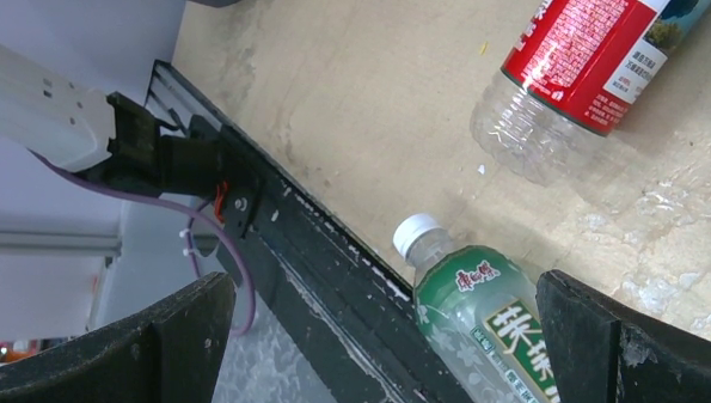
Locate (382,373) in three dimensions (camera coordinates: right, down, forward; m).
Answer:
(0.020, 0.126, 0.372)

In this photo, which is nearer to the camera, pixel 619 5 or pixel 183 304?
pixel 183 304

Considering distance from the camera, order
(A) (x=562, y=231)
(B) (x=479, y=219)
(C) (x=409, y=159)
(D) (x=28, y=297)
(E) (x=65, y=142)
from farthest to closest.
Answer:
(D) (x=28, y=297) > (E) (x=65, y=142) > (C) (x=409, y=159) > (B) (x=479, y=219) > (A) (x=562, y=231)

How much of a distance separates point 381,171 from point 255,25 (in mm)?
278

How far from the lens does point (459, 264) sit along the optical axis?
263mm

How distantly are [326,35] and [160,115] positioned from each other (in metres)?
0.399

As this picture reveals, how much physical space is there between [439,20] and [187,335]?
0.308m

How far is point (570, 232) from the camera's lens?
27.4cm

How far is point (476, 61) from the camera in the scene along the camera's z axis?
0.336 meters

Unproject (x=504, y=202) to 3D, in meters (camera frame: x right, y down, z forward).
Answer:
(0.091, 0.001, 0.309)

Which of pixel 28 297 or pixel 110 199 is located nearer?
pixel 110 199

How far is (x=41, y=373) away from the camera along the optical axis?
0.078 m

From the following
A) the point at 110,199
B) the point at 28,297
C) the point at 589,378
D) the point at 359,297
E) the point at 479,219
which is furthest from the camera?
the point at 28,297

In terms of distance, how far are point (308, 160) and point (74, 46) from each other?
1.503 feet

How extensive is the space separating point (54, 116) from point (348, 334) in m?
0.288

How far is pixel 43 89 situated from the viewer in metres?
0.419

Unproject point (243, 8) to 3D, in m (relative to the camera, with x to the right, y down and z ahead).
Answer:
(-0.126, -0.217, 0.602)

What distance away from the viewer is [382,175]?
0.397m

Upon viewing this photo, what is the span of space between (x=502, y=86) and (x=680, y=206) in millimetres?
101

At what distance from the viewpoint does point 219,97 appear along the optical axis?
63.6 centimetres

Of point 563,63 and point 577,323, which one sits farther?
point 563,63

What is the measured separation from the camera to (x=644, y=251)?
0.797 ft

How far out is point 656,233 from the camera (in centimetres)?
24.0
